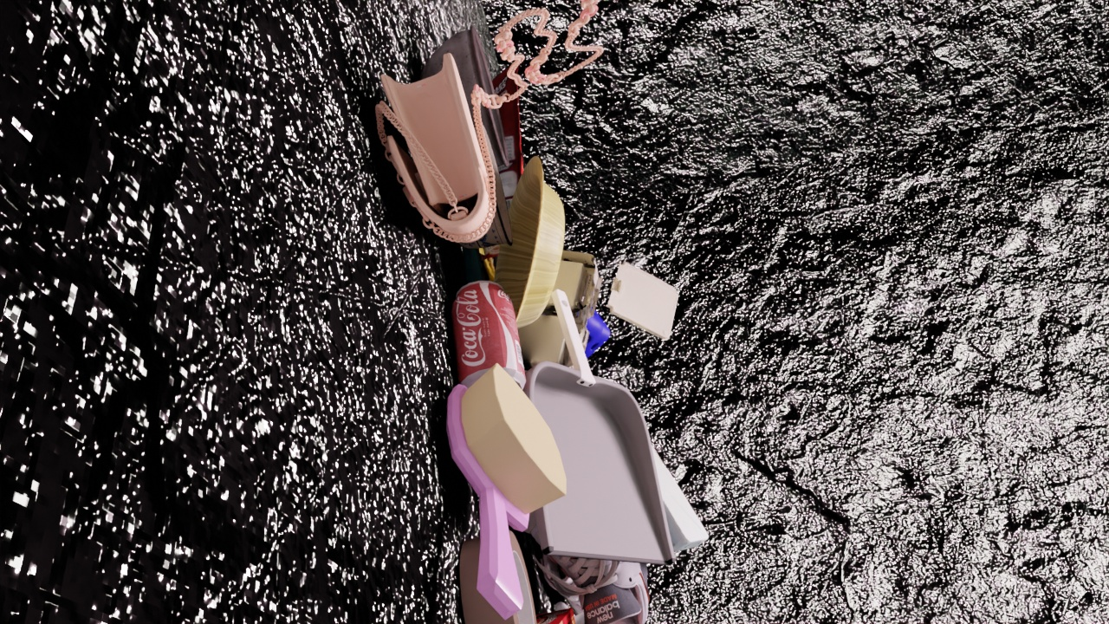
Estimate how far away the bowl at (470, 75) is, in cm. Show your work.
Opposite edges: (422, 70), (506, 165)
Physical span ≈ 13.2 cm
Span in pixels = √((506 - 422)² + (165 - 70)²) = 127 px
Focal length ≈ 800 px
Depth = focal length × physical span / span in pixels = 800 × 13.2 / 127 = 83.1 cm
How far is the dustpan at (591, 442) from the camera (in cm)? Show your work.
Opposite edges: (560, 289), (570, 556)
Physical span ≈ 23.6 cm
Span in pixels = √((570 - 560)² + (556 - 289)²) = 267 px
Depth = focal length × physical span / span in pixels = 800 × 23.6 / 267 = 70.7 cm
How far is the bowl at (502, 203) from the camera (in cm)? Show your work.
Opposite edges: (498, 124), (470, 248)
Physical span ≈ 11.7 cm
Span in pixels = √((498 - 470)² + (248 - 124)²) = 127 px
Depth = focal length × physical span / span in pixels = 800 × 11.7 / 127 = 73.7 cm
